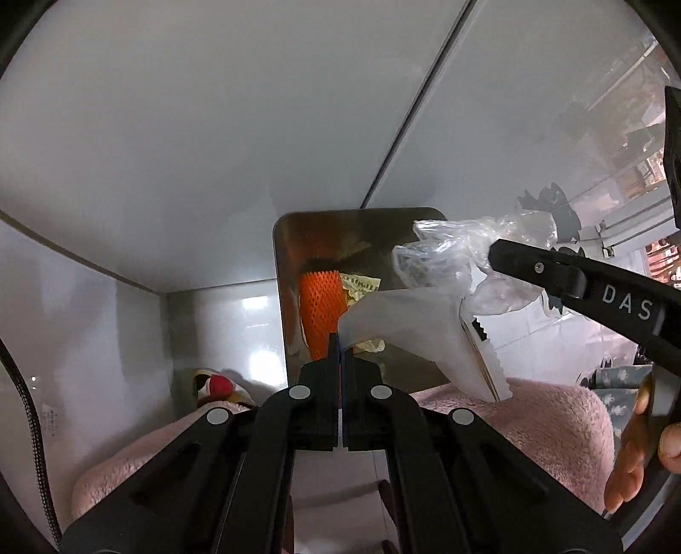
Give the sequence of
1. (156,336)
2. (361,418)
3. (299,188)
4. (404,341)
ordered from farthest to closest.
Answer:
1. (156,336)
2. (299,188)
3. (404,341)
4. (361,418)

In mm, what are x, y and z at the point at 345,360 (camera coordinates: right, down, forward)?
(2, 33, 98)

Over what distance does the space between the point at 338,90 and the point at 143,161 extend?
0.133 m

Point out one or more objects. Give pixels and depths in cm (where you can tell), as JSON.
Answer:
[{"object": "translucent white wrapper", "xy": [422, 327], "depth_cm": 10.3}, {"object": "bag", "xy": [447, 251], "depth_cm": 12.9}, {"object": "open steel trash bin", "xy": [323, 225], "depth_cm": 28.4}, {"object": "orange foam net", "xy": [319, 306]}]

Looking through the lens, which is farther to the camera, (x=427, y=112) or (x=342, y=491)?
(x=342, y=491)

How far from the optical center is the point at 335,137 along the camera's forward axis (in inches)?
6.18

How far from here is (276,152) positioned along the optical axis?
16.2cm

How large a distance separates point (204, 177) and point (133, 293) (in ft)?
1.088

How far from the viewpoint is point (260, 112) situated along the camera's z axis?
12.3cm

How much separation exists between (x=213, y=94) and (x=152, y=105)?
3.6cm

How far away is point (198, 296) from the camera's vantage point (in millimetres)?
515

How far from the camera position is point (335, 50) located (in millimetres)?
90

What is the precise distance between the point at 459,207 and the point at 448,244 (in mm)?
203

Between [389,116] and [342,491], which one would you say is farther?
[342,491]

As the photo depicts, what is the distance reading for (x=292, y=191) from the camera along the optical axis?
21.5 centimetres

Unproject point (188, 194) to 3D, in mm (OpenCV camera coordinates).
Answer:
(-124, -65, 182)

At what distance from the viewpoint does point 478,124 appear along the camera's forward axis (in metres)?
0.149

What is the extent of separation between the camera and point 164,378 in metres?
0.418
